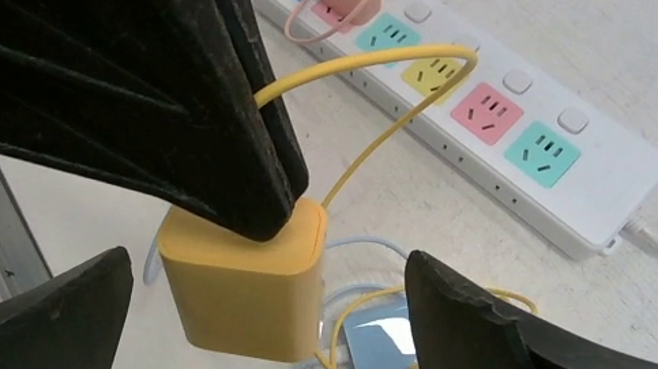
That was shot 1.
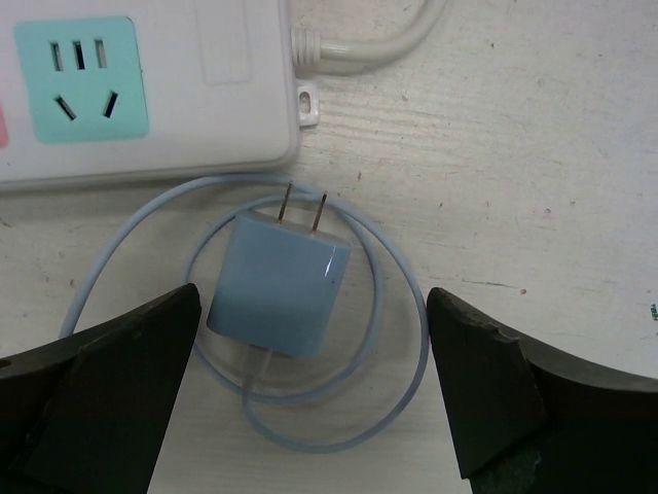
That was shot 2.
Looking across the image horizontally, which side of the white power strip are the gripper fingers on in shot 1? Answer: Left.
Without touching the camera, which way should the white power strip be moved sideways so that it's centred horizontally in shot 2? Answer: Right.
